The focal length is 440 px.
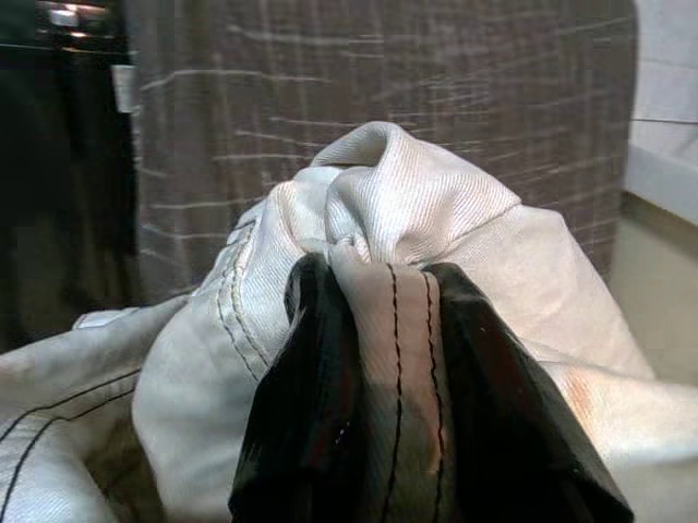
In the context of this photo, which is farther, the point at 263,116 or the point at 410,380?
the point at 263,116

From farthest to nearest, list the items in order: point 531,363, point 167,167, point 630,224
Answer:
point 630,224 > point 167,167 > point 531,363

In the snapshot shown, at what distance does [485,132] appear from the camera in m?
0.28

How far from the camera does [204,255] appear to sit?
22.8 cm

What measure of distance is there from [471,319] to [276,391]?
0.105ft

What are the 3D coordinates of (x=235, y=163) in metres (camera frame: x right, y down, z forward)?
(-0.059, -0.047, 0.227)

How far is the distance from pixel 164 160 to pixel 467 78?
0.595 ft

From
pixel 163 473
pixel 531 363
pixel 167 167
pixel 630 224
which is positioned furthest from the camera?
pixel 630 224

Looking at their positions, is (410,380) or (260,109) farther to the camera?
(260,109)

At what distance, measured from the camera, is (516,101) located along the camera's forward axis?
281mm

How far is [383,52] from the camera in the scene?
0.25 metres

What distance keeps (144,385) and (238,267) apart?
39 mm

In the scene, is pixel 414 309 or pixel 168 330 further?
pixel 168 330

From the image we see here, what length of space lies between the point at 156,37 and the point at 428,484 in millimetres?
223

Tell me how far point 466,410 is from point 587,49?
1.018ft

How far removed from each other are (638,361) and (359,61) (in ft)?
0.64

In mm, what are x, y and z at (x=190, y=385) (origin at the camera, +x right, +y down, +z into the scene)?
(-39, 32, 109)

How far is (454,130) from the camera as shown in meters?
0.27

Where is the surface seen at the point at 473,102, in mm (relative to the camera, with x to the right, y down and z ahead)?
(77, -94, 273)

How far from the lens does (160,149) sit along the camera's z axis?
8.41 inches

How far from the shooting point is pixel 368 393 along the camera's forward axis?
0.211 feet

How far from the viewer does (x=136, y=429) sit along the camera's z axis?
0.11 m

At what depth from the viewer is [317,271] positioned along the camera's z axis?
90mm
